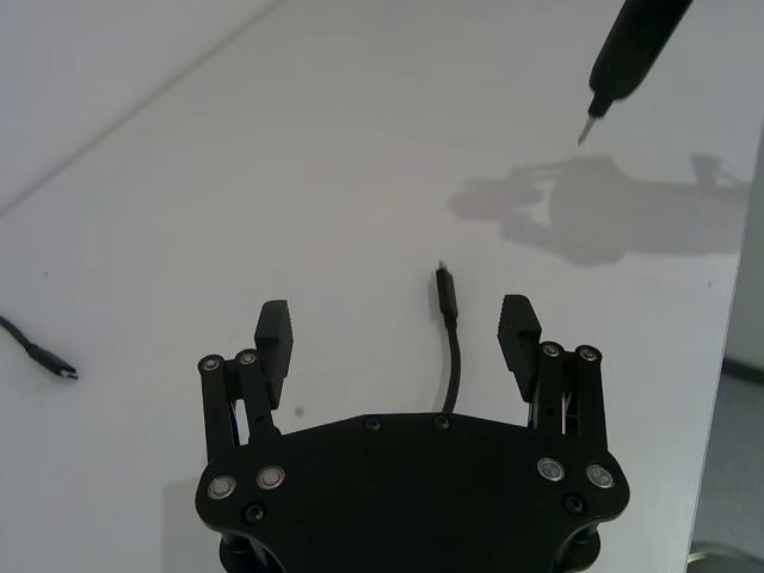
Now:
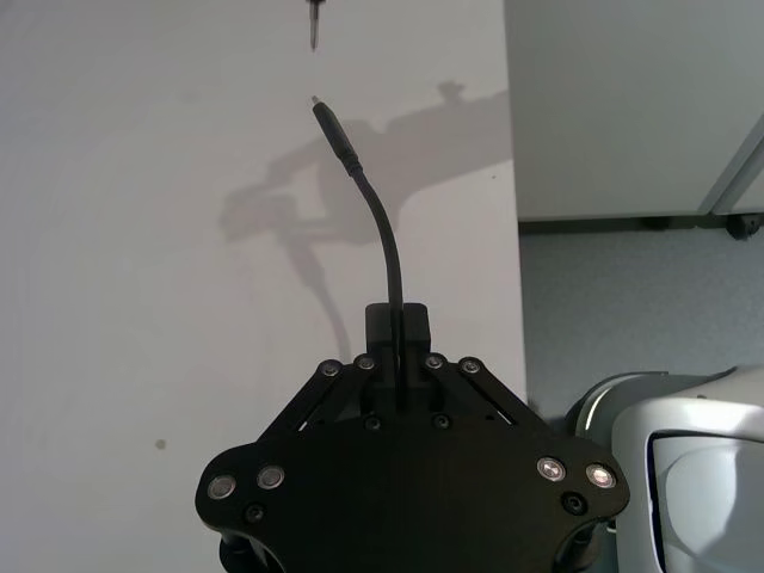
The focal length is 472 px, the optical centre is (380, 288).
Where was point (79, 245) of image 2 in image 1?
[295, 215]
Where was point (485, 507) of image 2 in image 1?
on the gripper
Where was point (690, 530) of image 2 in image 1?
out of view
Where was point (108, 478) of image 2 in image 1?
hidden
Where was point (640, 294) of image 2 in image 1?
out of view
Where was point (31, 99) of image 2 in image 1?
[291, 85]
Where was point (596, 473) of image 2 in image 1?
on the gripper
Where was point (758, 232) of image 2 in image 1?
out of view
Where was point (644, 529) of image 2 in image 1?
out of view
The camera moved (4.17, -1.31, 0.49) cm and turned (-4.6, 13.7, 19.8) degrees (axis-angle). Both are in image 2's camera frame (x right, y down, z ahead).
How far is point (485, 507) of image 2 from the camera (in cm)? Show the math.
Match in image 1: it moves with the camera, so can't triangulate
Depth by eye ≈ 10.2 cm
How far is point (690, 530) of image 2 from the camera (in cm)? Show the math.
Match in image 1: out of view, so can't triangulate
Depth by eye ≈ 72.4 cm
